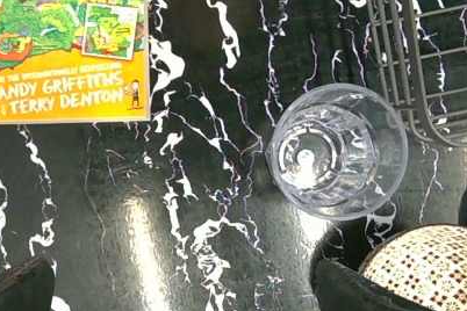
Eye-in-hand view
If this image were projected onto a see-through screen, is the book on the right or left for viewers behind the screen?
right
Which way should the gripper move sideways to back away from the book, left or right, from the camera's view?
right
